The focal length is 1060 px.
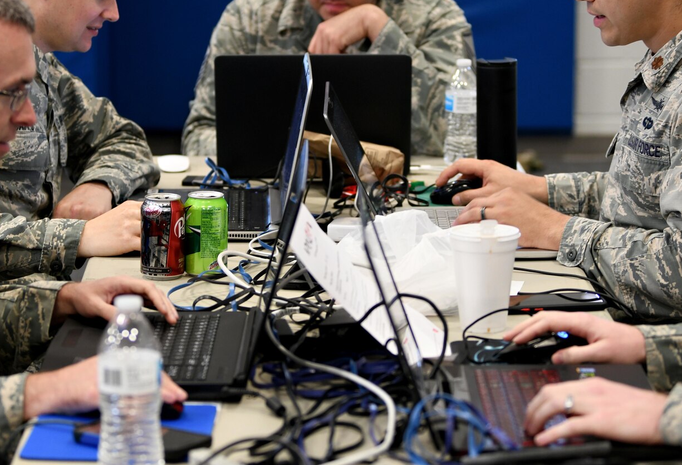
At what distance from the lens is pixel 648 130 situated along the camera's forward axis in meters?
1.96

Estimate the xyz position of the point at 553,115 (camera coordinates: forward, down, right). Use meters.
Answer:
(5.22, -0.58, 1.05)

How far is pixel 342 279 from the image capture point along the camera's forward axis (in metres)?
1.36

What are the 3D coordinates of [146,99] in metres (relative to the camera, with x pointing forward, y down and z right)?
(5.23, -0.65, -0.96)

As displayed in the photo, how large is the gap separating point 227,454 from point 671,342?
2.10 ft

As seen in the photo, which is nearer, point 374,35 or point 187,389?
point 187,389

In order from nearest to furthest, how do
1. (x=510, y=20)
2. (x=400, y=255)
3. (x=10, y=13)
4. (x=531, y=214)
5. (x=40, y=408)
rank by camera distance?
(x=40, y=408) → (x=10, y=13) → (x=400, y=255) → (x=531, y=214) → (x=510, y=20)

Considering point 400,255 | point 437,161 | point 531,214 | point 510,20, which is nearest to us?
point 400,255

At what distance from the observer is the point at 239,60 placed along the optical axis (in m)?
2.59

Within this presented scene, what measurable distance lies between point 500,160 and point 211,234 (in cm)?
104

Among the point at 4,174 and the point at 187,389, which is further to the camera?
the point at 4,174

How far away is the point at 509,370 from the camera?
1369mm

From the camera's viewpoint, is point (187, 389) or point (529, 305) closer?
point (187, 389)

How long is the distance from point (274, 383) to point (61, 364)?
1.00 feet

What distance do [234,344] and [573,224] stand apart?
83 centimetres

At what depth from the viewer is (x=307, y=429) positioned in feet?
3.96

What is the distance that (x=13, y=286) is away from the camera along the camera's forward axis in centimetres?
174

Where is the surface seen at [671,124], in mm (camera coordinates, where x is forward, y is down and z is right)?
(1891, -195, 596)

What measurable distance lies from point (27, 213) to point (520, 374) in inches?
55.1

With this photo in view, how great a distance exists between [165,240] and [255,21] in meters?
1.70

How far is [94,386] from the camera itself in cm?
122

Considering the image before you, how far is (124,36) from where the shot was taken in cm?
516

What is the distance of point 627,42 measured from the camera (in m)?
2.19
